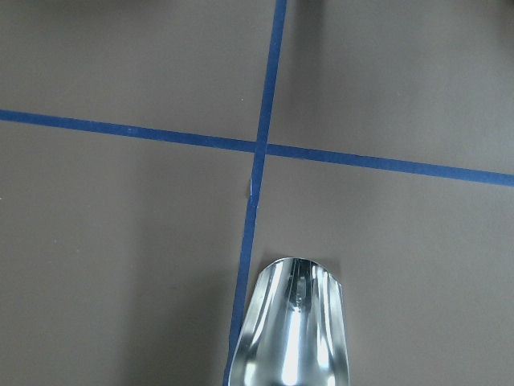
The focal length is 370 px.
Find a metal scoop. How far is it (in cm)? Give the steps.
Position in the image: (291, 345)
Opposite edges: (244, 322), (344, 322)
Apparent size = 344 - 244 = 100 px
True size: about 8.6 cm
Depth = focal length * true size / apparent size = 370 * 8.6 / 100 = 31.8 cm
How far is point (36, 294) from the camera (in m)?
0.354
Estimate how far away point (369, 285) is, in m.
0.333
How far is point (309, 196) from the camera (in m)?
0.336
